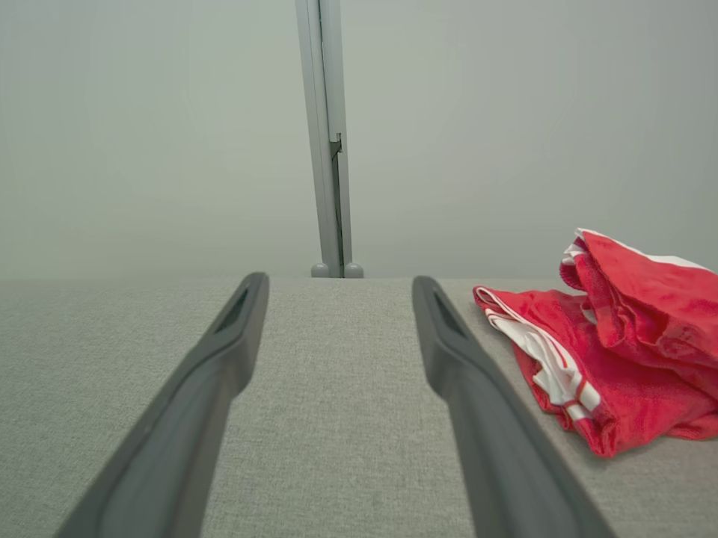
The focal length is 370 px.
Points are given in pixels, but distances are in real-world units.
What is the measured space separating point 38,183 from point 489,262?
38.69 inches

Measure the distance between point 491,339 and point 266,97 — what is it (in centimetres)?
55.3

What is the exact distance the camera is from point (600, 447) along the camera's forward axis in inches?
8.72

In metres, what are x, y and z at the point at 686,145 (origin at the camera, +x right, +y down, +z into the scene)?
(0.541, -0.205, 0.606)

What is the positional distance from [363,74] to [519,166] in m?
0.312

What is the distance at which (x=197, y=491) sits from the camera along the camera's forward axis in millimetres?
60

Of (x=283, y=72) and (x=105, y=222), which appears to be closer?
(x=283, y=72)

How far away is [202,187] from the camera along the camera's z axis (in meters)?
0.728

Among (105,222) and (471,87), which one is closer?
(471,87)

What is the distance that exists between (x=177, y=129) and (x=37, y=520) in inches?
25.73

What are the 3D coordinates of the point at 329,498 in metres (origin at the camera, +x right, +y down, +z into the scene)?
(-0.017, 0.133, 0.212)

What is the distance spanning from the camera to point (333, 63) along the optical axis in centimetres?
60.4

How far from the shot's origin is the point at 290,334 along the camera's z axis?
1.157 ft

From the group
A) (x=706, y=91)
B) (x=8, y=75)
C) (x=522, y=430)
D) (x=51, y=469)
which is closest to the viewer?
(x=522, y=430)

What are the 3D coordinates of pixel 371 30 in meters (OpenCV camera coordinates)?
(0.019, -0.381, 0.576)

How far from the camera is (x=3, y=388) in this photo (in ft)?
0.966

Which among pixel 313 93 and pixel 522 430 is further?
pixel 313 93

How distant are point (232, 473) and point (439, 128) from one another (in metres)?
0.592

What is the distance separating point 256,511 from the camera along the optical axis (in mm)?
206

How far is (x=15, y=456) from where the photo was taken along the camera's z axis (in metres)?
0.237

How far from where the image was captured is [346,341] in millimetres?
339

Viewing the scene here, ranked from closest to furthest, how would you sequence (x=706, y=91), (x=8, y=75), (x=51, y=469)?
(x=51, y=469) < (x=706, y=91) < (x=8, y=75)

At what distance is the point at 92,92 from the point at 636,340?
89.2 centimetres
